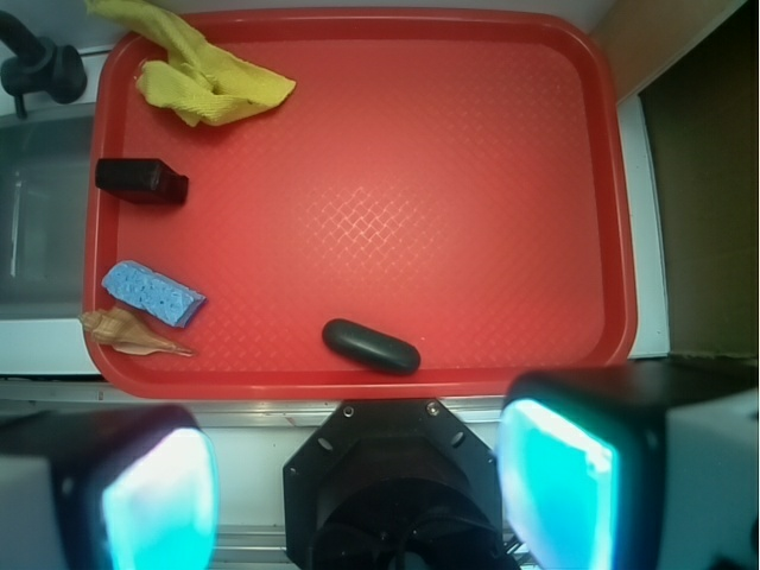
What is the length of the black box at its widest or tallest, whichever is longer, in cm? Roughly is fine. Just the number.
6

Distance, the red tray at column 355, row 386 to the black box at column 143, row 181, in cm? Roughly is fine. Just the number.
20

